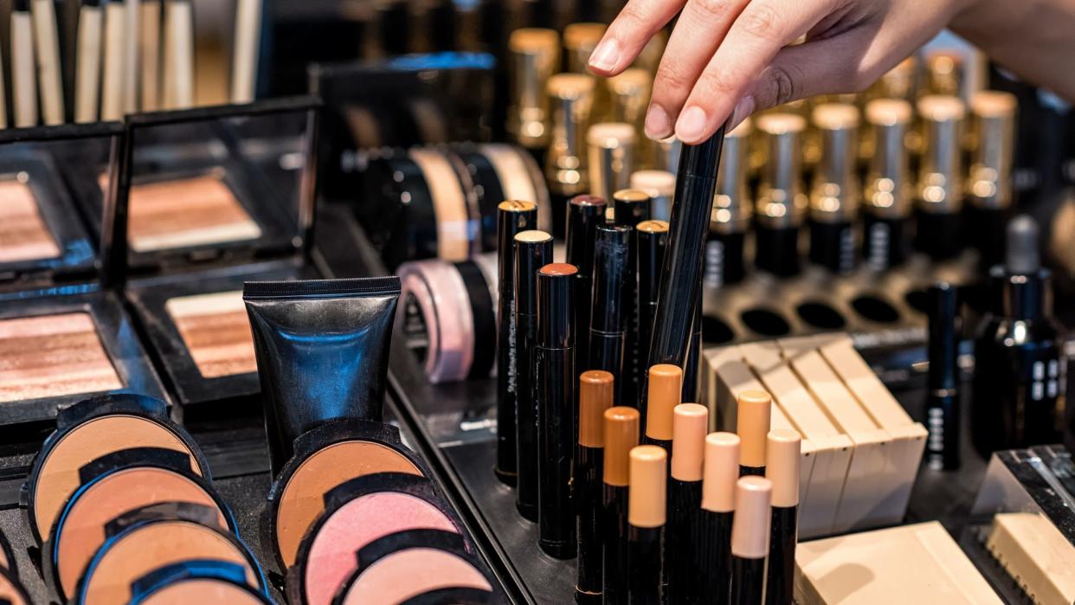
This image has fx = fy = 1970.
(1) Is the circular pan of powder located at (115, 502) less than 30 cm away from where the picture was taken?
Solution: No.
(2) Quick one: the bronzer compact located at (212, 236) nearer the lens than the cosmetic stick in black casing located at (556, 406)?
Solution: No.
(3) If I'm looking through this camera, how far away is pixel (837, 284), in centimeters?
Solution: 91.7 cm.
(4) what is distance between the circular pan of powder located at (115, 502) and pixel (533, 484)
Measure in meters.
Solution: 0.157 m.
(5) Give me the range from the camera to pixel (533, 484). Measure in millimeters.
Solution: 717 mm.
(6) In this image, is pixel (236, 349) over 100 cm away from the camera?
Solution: No.
